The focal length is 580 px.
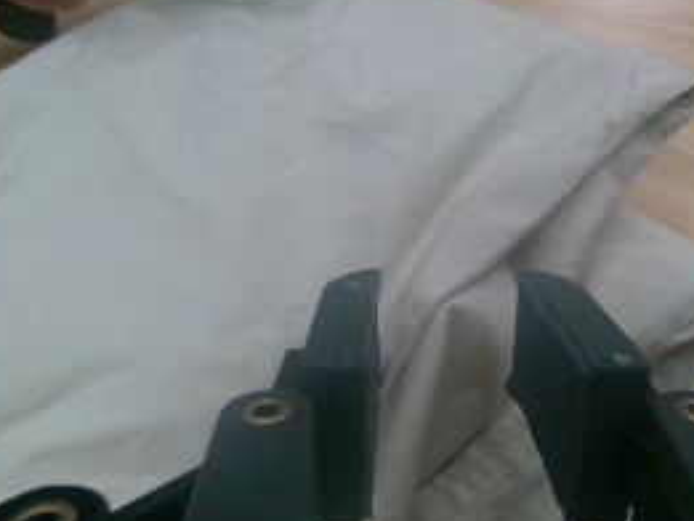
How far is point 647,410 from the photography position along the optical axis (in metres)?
0.065

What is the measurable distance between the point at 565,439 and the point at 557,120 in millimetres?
69

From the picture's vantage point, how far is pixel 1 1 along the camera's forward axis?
258 mm

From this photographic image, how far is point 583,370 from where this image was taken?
2.67 inches

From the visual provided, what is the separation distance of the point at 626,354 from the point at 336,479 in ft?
0.127

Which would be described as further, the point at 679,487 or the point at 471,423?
the point at 471,423

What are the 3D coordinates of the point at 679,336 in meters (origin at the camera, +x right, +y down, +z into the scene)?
(0.066, 0.015, 0.108)

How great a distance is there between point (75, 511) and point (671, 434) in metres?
0.061

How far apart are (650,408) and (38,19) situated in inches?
11.25

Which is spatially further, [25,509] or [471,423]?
[471,423]

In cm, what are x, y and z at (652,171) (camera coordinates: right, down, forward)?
(9.7, -2.8, 17.6)

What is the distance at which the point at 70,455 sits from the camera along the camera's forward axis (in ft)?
0.351

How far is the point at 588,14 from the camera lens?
23.8 cm

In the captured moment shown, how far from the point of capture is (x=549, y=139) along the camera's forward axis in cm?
11.1

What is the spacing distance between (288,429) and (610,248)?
0.089 m

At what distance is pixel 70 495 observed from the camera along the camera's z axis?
58 millimetres

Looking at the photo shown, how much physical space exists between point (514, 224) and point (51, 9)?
24.1 cm

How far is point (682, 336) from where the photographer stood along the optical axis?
0.354 feet

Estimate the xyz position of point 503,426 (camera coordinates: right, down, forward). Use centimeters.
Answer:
(2.7, 2.9, 9.7)

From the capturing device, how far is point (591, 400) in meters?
0.066

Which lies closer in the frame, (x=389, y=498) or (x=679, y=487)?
(x=679, y=487)
